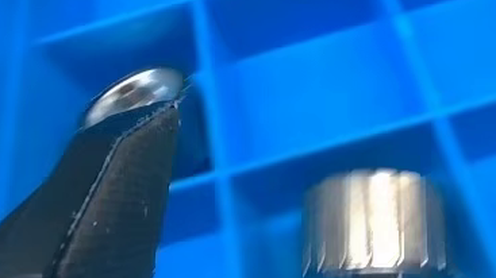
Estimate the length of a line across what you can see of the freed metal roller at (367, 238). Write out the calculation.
Real span ≈ 3.2 cm
Edges: (304, 238), (445, 238)
Span in pixels = 445 − 304 = 141 px
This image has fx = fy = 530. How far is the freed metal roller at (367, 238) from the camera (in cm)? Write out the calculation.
Distance from the camera = focal length × real span ÷ span in pixels = 530 × 3.2 ÷ 141 = 12.0 cm
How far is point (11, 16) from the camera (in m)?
0.142
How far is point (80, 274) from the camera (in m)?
0.061
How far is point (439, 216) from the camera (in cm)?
12.5
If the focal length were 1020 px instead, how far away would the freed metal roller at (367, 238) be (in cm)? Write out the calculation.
Distance from the camera = focal length × real span ÷ span in pixels = 1020 × 3.2 ÷ 141 = 23.1 cm
